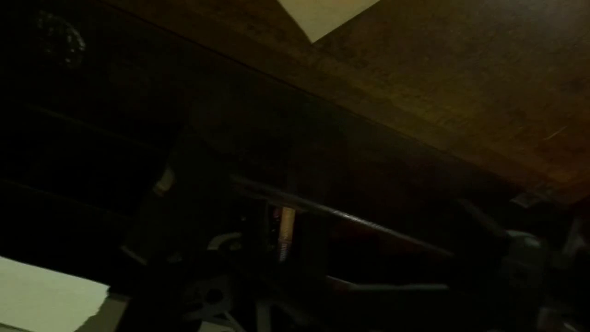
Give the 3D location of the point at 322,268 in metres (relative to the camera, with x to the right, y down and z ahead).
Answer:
(0.044, 0.175, 0.588)

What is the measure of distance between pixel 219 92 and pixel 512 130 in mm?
424

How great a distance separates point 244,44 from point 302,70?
8.1 centimetres

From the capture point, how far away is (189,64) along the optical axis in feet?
1.497

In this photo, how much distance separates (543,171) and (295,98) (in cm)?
40.9

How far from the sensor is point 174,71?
18.35 inches

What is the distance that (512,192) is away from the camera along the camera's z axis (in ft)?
1.883

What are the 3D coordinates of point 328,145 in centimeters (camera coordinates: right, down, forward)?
(5.1, -3.5, 53.8)

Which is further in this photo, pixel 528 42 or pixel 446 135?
pixel 446 135

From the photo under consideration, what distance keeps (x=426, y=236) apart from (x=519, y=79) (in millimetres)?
362

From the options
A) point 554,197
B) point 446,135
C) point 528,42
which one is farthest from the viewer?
point 554,197

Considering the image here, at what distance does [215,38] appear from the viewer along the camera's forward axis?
0.428 metres

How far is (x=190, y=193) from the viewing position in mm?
496

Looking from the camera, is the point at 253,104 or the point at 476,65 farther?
the point at 253,104

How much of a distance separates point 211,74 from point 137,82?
0.111m

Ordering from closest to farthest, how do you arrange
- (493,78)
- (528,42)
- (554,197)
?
(528,42) → (493,78) → (554,197)

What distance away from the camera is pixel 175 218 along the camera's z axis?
457 millimetres

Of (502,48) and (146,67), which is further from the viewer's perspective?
(146,67)

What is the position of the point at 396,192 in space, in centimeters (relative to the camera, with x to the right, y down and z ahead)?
(17.7, 4.5, 60.3)

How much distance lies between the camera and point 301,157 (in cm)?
56.3

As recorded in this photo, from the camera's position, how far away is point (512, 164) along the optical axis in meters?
0.531

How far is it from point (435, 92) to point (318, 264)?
13.27 inches

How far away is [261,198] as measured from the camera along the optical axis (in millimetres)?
642
